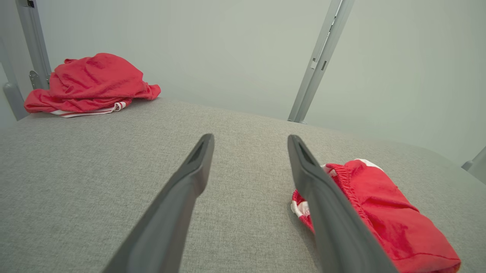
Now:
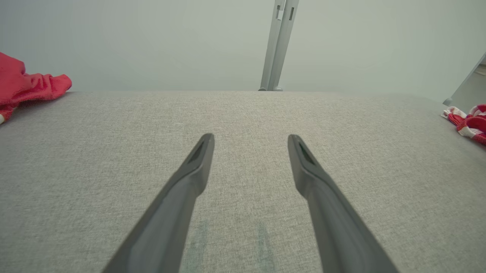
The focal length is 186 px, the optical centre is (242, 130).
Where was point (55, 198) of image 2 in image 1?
[165, 155]
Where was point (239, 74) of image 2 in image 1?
[272, 106]
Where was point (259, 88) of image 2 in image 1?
[287, 119]
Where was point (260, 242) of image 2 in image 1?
[281, 204]
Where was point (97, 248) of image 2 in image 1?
hidden
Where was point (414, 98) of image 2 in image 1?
[422, 150]
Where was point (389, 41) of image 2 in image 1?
[409, 100]
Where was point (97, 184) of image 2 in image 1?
[188, 154]
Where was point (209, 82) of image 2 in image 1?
[246, 108]
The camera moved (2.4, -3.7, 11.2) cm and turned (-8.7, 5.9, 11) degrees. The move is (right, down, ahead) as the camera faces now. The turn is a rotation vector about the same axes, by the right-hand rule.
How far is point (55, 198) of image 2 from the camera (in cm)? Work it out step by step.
Same point in image 1: (165, 155)
Lens distortion: too large to triangulate
Depth ≈ 14.8 cm
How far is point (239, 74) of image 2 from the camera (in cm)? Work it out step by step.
Same point in image 1: (272, 106)
Lens distortion: small
Without the rotation = (272, 106) rotated by (8.7, -5.9, -11) degrees = (245, 73)
Shift in x = 245 - 239 = 6 px, too small to triangulate
Depth ≈ 64.0 cm
